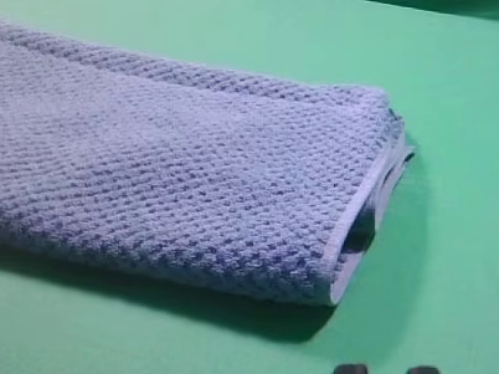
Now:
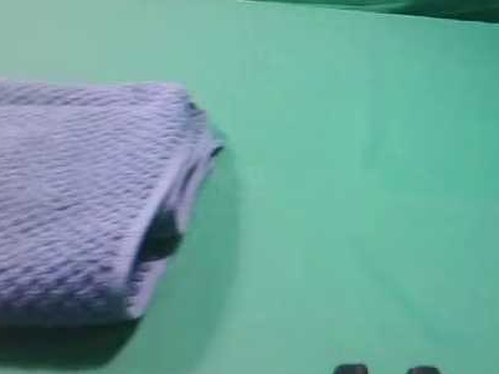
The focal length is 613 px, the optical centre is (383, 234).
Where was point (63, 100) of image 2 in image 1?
[280, 93]
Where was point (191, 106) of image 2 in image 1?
[390, 111]
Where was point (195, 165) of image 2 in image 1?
[392, 169]
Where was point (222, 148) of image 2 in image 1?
[413, 155]
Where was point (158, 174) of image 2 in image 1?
[363, 173]
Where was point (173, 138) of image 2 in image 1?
[376, 140]
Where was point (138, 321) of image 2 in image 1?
[335, 308]
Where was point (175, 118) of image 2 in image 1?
[379, 122]
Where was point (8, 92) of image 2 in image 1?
[232, 81]
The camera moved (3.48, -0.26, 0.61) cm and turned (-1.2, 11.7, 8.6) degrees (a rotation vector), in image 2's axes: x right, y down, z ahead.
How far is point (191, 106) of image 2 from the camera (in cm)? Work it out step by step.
Match in image 1: (390, 111)
Lens distortion: small
Corrected for the turn = (390, 111) rotated by (1.2, -11.7, -8.6) degrees = (243, 105)
Parallax in x = 243 − 191 = 52 px
Pixels from centre = 243 − 383 = -140 px
Depth = (focal length × move right − pixels from centre × move ahead) / parallax = (613 × 3.48 − (-140) × 0.61) / 52 = (2133.24 − (-85.4)) / 52 = 2218.64 / 52 = 42.7 cm
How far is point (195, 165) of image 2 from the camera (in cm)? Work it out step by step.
Match in image 1: (392, 169)
Lens distortion: small
Corrected for the turn = (392, 169) rotated by (1.2, -11.7, -8.6) degrees = (255, 163)
Parallax in x = 255 − 195 = 60 px
Pixels from centre = 255 − 383 = -128 px
Depth = (focal length × move right − pixels from centre × move ahead) / parallax = (613 × 3.48 − (-128) × 0.61) / 60 = (2133.24 − (-78.08)) / 60 = 2211.32 / 60 = 36.9 cm
